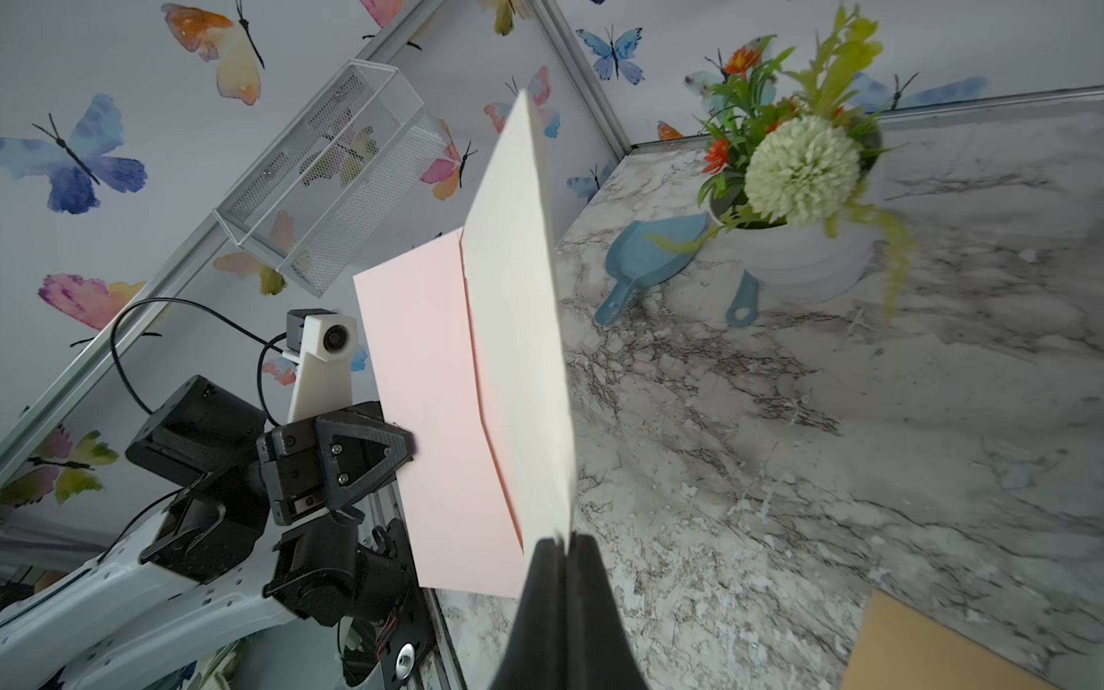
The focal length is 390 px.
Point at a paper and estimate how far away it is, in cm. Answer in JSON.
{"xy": [462, 530], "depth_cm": 24.8}
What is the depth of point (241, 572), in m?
0.368
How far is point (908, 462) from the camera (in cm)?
26.9
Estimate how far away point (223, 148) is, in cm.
53.1
